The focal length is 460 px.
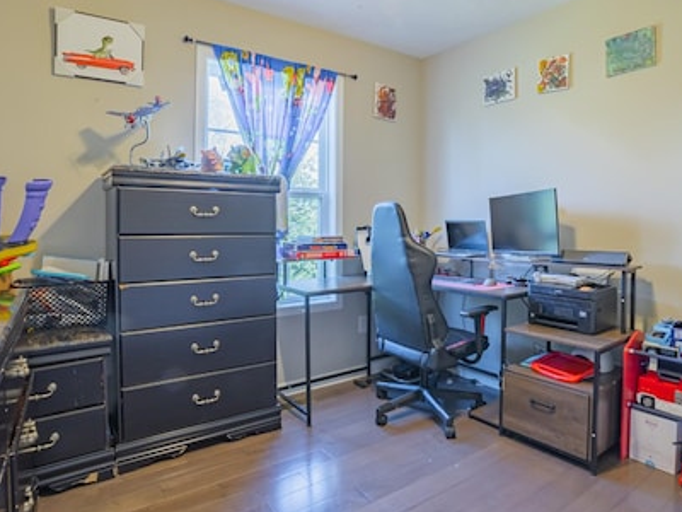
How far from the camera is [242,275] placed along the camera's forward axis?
250 cm

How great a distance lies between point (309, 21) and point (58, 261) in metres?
2.11

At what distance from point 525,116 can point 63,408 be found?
3.01 metres

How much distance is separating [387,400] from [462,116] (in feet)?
6.98

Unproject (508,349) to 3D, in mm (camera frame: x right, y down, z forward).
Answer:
(1184, 642, 3161)

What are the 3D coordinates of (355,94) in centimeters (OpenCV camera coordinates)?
(12, -122, 339)

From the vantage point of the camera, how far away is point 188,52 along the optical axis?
2.74 meters

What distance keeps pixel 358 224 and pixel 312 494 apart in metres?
1.91

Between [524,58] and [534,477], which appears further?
[524,58]

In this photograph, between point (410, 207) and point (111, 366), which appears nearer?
point (111, 366)

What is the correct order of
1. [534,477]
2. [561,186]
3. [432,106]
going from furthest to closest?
[432,106] → [561,186] → [534,477]

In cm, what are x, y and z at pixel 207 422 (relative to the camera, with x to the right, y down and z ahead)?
(-67, 83, 246)

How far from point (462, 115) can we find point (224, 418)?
2.62 meters

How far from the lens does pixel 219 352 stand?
96.7 inches

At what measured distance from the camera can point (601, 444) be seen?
7.05ft

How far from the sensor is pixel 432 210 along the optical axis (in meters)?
3.72

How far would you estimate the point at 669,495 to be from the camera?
1.93m

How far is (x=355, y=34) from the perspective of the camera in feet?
10.7

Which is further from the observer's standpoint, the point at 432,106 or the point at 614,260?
the point at 432,106

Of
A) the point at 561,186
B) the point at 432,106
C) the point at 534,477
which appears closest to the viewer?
the point at 534,477

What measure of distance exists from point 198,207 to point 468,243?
6.00 ft

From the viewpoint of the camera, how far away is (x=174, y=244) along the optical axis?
2.31m

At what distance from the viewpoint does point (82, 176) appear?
253cm
